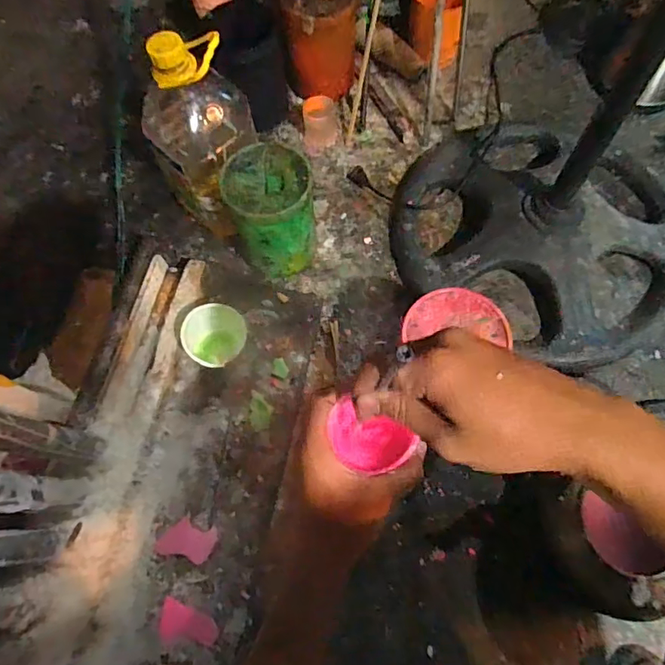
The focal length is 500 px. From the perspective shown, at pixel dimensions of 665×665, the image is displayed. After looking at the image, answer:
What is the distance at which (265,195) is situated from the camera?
720 mm

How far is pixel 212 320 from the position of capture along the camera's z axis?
2.463 feet

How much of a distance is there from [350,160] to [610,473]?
2.656 ft

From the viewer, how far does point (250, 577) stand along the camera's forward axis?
68.4cm

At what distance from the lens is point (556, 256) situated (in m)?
0.786

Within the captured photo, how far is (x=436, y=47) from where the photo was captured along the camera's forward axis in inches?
32.70

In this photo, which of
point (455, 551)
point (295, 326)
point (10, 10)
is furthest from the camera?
point (10, 10)

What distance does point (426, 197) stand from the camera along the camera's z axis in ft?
3.011

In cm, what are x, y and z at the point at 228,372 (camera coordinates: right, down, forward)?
(-16.1, 6.2, 77.7)

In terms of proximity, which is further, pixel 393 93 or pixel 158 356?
pixel 393 93

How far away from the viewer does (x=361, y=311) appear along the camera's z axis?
0.839m

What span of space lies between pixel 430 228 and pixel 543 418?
66.4cm

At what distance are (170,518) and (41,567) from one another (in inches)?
6.33

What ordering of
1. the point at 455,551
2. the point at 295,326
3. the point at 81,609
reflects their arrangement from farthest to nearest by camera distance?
the point at 295,326 → the point at 455,551 → the point at 81,609

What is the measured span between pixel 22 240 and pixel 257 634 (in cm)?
85.1

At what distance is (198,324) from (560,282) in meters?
0.562

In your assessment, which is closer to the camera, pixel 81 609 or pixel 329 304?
pixel 81 609

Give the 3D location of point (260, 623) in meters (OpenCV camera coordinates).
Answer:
(-0.096, 0.388, 0.667)

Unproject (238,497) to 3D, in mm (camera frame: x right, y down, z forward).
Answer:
(-134, 235, 715)

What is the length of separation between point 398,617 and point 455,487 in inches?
7.55

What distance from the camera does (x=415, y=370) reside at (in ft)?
1.000

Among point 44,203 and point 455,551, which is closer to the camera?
point 455,551

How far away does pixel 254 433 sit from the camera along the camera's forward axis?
2.445 ft
